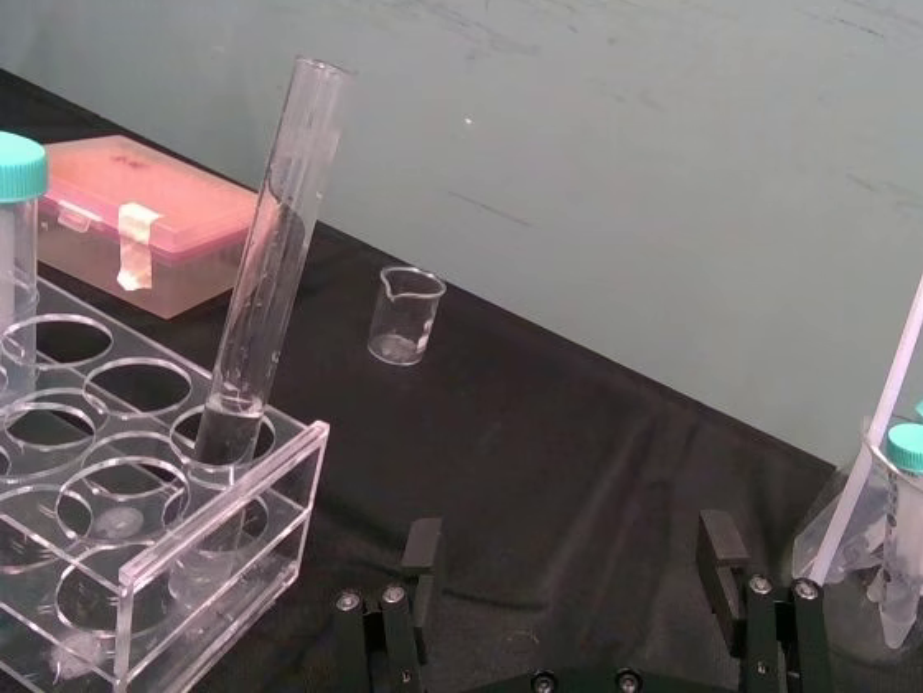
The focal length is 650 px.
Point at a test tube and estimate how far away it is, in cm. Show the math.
Position in the image: (309, 127)
Edge pixels: (217, 465), (327, 64)
Size in pixels = √((327 − 217)² + (465 − 64)²) = 416 px
Physical size ≈ 13.0 cm
Depth = focal length × physical size / size in pixels = 650 × 13.0 / 416 = 20.3 cm
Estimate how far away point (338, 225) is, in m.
0.868
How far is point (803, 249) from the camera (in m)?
0.683
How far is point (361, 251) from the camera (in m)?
0.511
